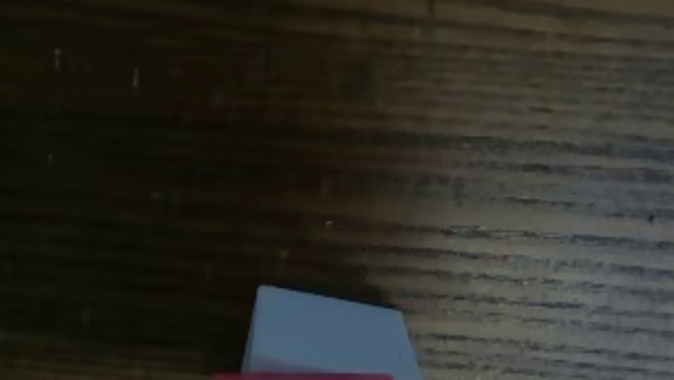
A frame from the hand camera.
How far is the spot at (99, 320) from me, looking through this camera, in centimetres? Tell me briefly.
12.6 cm or so.
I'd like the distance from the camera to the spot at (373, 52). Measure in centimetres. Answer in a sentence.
I'd say 11.8 cm.
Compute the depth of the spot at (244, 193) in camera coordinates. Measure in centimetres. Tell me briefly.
Maybe 12.2 cm.
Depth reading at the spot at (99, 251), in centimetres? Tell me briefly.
Approximately 12.3 cm.
